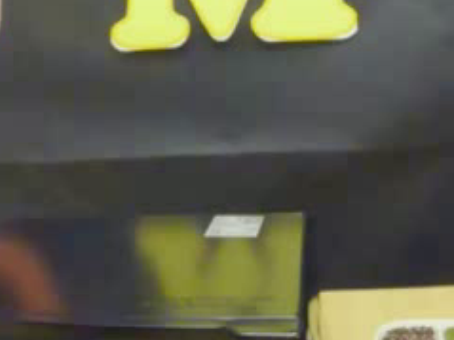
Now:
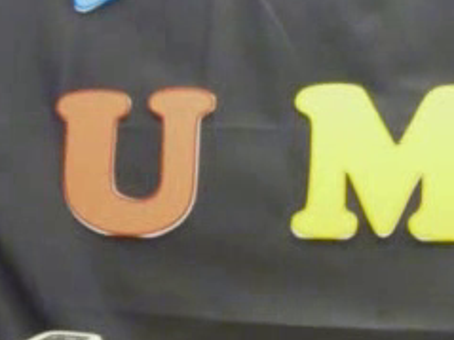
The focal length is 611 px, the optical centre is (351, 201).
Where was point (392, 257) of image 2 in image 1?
[234, 65]
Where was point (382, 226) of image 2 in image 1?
[220, 29]
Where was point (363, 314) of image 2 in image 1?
[205, 138]
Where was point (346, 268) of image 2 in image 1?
[181, 85]
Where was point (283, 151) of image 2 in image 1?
out of view
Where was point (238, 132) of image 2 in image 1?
out of view
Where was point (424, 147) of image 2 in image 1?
out of view
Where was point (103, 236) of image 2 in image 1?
out of view
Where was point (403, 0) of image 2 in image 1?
out of view
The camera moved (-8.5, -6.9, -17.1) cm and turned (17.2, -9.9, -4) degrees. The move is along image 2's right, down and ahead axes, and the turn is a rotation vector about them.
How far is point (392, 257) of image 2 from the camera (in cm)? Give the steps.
In image 1: (234, 65)
Lens distortion: too large to triangulate
Depth ≈ 106.1 cm
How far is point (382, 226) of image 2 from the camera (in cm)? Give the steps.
In image 1: (220, 29)
Lens distortion: too large to triangulate
Depth ≈ 106.8 cm
